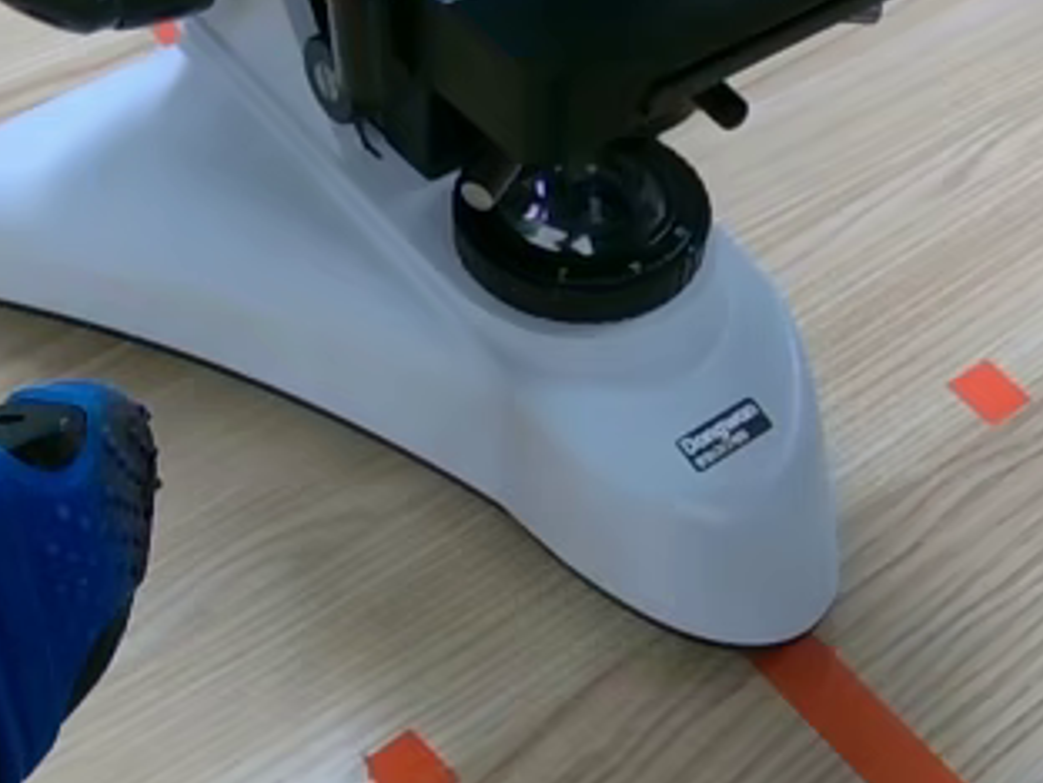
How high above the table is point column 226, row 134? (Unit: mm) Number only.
67
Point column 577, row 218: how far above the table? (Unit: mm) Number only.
92
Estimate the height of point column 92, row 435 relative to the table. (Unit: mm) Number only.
223
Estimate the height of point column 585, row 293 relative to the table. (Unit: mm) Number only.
82
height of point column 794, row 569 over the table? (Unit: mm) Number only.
31
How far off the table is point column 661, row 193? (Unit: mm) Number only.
90
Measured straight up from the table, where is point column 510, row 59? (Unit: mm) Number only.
183
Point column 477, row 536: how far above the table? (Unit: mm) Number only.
0
